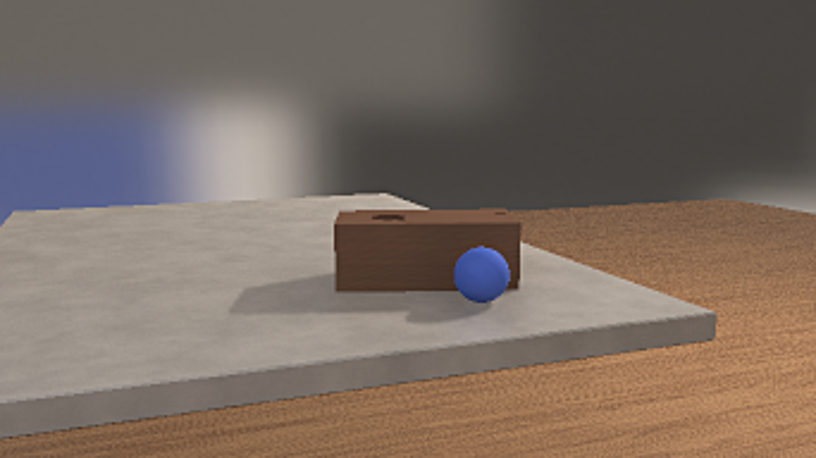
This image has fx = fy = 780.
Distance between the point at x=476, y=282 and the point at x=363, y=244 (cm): 13.7
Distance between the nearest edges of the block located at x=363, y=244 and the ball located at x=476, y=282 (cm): 2.0
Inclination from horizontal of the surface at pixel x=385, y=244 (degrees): 90
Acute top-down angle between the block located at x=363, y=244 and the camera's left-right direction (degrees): 2
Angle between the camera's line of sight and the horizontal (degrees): 10
